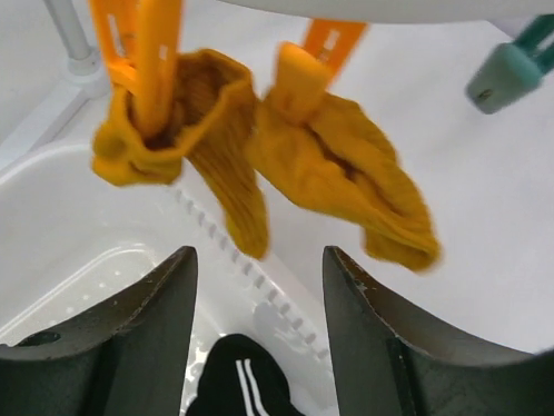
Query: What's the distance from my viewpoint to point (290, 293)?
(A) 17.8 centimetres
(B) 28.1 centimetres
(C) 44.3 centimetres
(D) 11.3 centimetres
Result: B
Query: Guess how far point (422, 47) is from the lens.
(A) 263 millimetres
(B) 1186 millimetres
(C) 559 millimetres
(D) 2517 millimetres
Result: C
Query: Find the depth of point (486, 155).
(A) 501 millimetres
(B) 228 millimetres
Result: A
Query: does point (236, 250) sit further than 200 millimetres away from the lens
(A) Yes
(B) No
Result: A
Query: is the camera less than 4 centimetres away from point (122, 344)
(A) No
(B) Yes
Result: A
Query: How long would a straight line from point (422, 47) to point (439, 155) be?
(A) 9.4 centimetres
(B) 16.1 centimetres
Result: B
